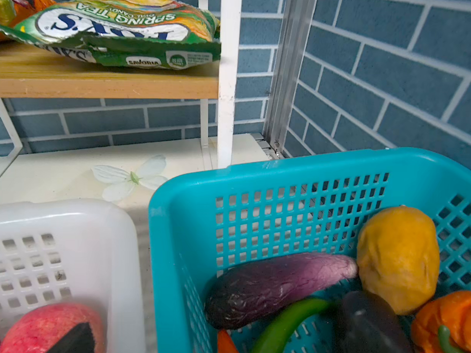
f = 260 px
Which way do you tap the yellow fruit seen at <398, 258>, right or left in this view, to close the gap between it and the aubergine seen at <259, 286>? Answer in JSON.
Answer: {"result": "left"}
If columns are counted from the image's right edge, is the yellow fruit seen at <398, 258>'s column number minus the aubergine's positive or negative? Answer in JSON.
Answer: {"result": "negative"}
